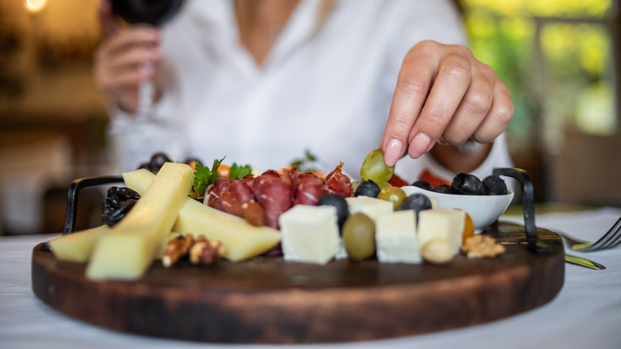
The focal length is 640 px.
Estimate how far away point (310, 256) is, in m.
0.367
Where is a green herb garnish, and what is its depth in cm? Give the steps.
Position in the image: (204, 178)
Edge pixels: (193, 198), (216, 159)
Size in pixels = √((216 - 193)² + (198 - 159)²) = 45 px
True size ≈ 3.1 cm
Distance = focal length × true size / size in pixels = 640 × 3.1 / 45 = 44.1 cm
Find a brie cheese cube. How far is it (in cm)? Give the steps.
Position in the image: (310, 233)
Edge pixels: (279, 222), (338, 243)
Size in pixels = √((338 - 279)² + (243 - 222)²) = 63 px
True size ≈ 3.6 cm
Distance = focal length × true size / size in pixels = 640 × 3.6 / 63 = 36.6 cm
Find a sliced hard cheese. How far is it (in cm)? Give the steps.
Position in the image: (213, 224)
Edge pixels: (123, 176), (267, 249)
Size in pixels = √((267 - 123)² + (249 - 176)²) = 161 px
True size ≈ 9.6 cm
Distance = focal length × true size / size in pixels = 640 × 9.6 / 161 = 38.2 cm
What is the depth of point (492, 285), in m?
0.331
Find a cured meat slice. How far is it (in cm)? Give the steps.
Position in the image: (275, 198)
Edge pixels: (274, 228), (275, 177)
Size in pixels = √((275 - 274)² + (228 - 177)²) = 51 px
True size ≈ 3.2 cm
Distance = focal length × true size / size in pixels = 640 × 3.2 / 51 = 40.2 cm
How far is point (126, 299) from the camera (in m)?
0.323
